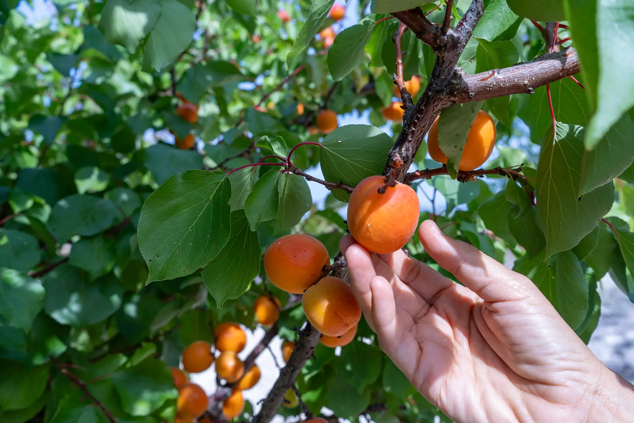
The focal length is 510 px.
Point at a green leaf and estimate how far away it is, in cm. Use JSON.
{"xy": [565, 189], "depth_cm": 32.9}
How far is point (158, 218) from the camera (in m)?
0.338
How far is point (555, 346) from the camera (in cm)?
36.2
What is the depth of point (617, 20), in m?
0.188
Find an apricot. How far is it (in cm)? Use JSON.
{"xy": [382, 215], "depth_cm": 30.4}
